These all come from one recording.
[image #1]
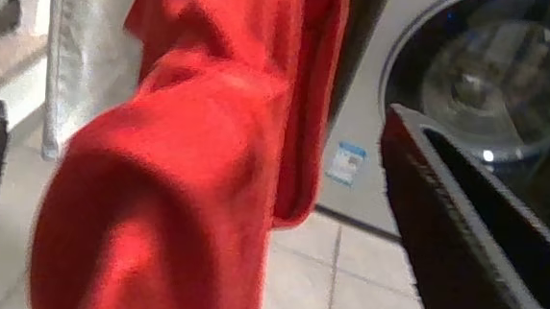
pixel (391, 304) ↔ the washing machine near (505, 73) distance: 0.57 m
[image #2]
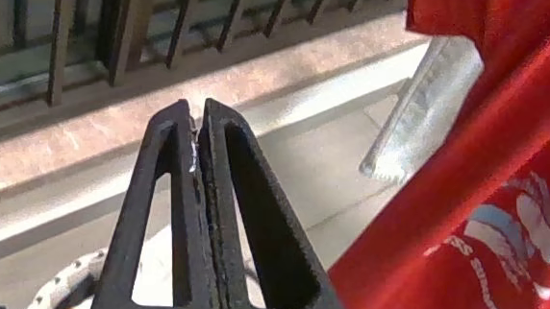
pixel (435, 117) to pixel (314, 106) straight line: 0.52 m
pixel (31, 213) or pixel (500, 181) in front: pixel (500, 181)
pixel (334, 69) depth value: 1.37 m
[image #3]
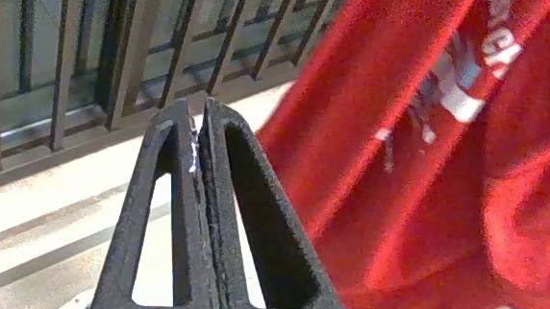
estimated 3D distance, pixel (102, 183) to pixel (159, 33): 0.31 m
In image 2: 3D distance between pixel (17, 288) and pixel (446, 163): 0.85 m
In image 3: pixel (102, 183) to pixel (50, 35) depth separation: 0.23 m
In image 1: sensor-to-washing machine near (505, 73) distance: 1.50 m
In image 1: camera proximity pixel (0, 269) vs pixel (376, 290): pixel (0, 269)
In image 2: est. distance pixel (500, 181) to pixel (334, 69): 0.86 m
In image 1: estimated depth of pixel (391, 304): 1.45 m
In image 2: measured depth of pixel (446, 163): 0.55 m
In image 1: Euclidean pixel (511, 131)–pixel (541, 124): 0.06 m
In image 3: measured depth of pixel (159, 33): 1.10 m
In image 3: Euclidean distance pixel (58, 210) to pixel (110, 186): 0.11 m
